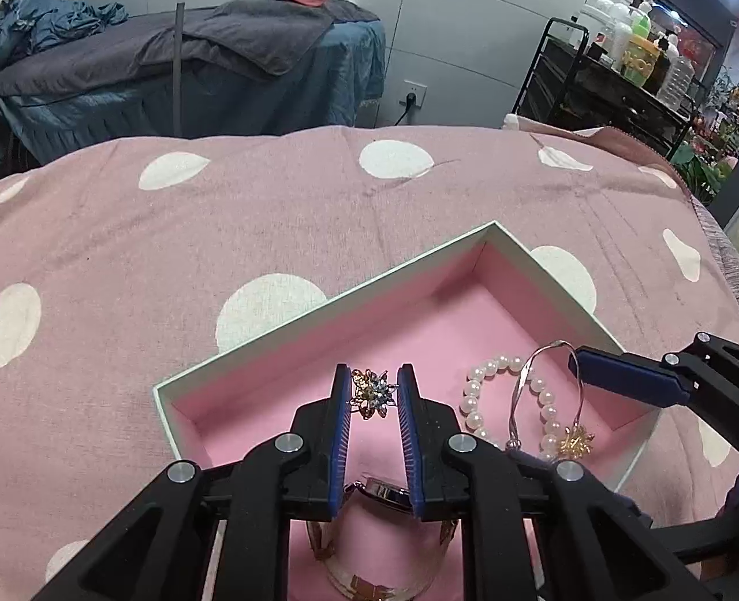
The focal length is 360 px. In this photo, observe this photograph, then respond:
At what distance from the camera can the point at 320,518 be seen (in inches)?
2.69

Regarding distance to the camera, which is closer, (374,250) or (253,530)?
(253,530)

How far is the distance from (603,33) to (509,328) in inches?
34.09

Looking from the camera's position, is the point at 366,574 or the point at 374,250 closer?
the point at 366,574

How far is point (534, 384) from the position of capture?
18.6 centimetres

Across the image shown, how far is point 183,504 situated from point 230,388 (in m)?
0.10

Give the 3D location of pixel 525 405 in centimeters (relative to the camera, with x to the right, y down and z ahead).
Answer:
(8.8, 6.1, 18.2)

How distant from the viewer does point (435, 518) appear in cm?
6.8

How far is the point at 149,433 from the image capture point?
0.468 feet

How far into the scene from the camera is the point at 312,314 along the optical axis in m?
0.15

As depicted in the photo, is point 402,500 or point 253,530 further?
point 402,500

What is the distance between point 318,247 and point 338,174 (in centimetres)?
8.8

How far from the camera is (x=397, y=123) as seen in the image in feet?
4.11

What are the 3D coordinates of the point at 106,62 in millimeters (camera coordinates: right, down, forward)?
(-644, -564, 531)

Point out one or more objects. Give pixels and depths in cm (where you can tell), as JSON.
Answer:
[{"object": "box", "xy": [315, 327], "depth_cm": 15.9}, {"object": "flower brooch", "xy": [371, 393]}, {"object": "watch", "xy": [379, 552], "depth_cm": 13.3}]

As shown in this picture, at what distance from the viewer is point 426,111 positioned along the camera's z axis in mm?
1187

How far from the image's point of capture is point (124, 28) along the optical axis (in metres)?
0.72

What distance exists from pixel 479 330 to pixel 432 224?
0.09 metres
